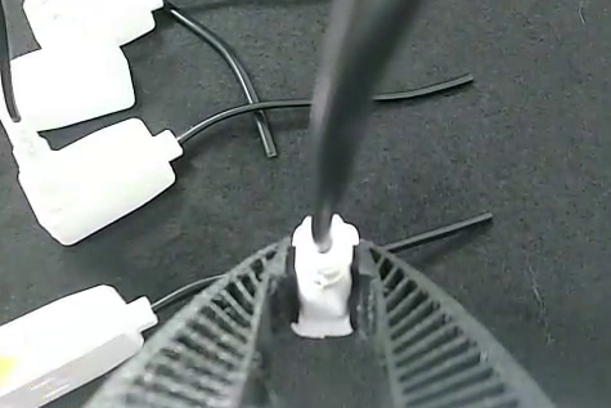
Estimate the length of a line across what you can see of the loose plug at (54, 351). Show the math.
Actual size ≈ 2.9 cm
Edges: (34, 311), (73, 389)
Size in the image = sqrt((73 - 34)^2 + (389 - 311)^2) = 87 px
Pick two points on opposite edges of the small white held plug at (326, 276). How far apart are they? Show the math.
Actual size ≈ 1.1 cm
Edges: (296, 276), (350, 276)
Size in the image = 350 - 296 = 54 px
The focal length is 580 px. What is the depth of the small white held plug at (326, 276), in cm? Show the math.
Depth = focal length * actual size / size in the image = 580 * 1.1 / 54 = 11.8 cm
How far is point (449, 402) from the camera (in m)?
0.085
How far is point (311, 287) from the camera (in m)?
0.120
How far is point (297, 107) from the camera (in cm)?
25.2
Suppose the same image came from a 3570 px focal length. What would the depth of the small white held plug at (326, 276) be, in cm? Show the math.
Depth = focal length * actual size / size in the image = 3570 * 1.1 / 54 = 72.7 cm
